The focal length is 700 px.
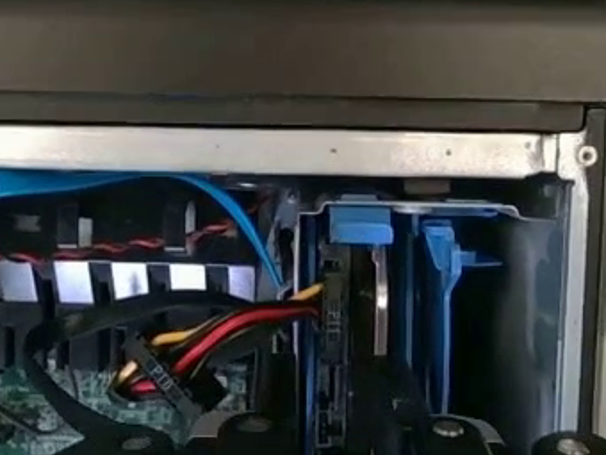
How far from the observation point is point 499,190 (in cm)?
19.3

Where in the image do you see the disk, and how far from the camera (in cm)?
(360,338), 19.7 cm

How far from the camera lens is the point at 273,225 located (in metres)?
0.236

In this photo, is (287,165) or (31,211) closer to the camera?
(287,165)

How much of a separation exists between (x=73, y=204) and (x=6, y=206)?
1.07 inches

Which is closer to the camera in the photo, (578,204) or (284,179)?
(578,204)

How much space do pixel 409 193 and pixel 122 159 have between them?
7.5 cm

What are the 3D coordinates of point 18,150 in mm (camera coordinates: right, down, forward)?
(-71, -19, 171)

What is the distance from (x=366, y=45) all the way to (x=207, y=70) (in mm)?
39

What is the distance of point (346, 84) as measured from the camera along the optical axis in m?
0.168

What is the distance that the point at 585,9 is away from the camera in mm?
170

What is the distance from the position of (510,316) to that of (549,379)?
3.4cm

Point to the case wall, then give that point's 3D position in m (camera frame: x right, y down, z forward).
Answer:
(157, 41), at (-0.035, -0.045, 0.167)

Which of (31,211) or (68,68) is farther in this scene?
(31,211)

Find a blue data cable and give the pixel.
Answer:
(31, 182)

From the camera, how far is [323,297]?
192 millimetres

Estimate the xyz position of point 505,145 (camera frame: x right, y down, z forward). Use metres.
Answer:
(0.049, -0.020, 0.171)

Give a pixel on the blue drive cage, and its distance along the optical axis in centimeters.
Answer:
(434, 286), 22.1 centimeters

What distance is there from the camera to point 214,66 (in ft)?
0.549

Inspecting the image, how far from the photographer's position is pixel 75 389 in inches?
12.30

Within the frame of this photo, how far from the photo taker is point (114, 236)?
23.9cm
